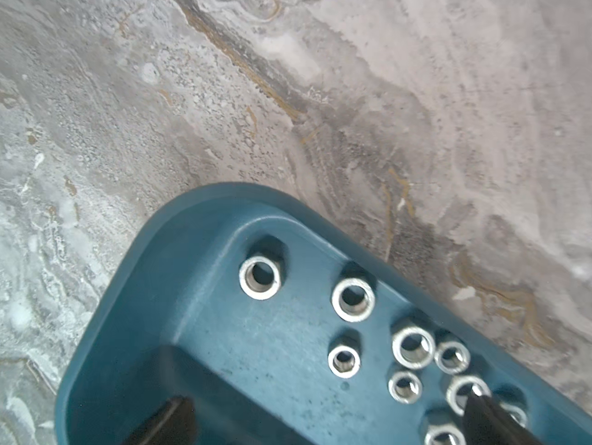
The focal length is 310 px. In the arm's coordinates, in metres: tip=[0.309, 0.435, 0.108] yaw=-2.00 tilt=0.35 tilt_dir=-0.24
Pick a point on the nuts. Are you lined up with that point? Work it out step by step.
Nuts: at (352, 298)
Going straight down, the gripper lands at: (343, 313)
Error right in the picture ≈ 0.005 m
Error up in the picture ≈ 0.006 m
Picture right, in the arm's axes = (cos(yaw), sin(yaw)) = (cos(-2.00), sin(-2.00)) = (-0.416, -0.909)
Picture up, in the arm's axes = (-sin(yaw), cos(yaw)) = (0.909, -0.416)
Move = error right × picture right + error up × picture up = 0.005 × (-0.416, -0.909) + 0.006 × (0.909, -0.416) = (0.003, -0.007) m
Target = tip + move = (0.309, 0.435) + (0.003, -0.007) = (0.312, 0.428) m
Distance to move = √(0.003² + (-0.007)²) = 0.008 m
Lined up (within 0.02 m)? 0.008 < 0.02, so yes
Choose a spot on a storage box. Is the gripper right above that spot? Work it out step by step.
Storage box: at (109, 298)
Going straight down, the gripper lands at: (343, 313)
Error right in the picture ≈ -0.091 m
Error up in the picture ≈ 0.024 m
Picture right, in the arm's axes = (cos(yaw), sin(yaw)) = (cos(-2.00), sin(-2.00)) = (-0.416, -0.909)
Picture up, in the arm's axes = (-sin(yaw), cos(yaw)) = (0.909, -0.416)
Move = error right × picture right + error up × picture up = -0.091 × (-0.416, -0.909) + 0.024 × (0.909, -0.416) = (0.060, 0.073) m
Target = tip + move = (0.309, 0.435) + (0.060, 0.073) = (0.369, 0.508) m
Distance to move = √(0.060² + 0.073²) = 0.094 m
Lined up (within 0.02 m)? 0.094 ≥ 0.02, so no
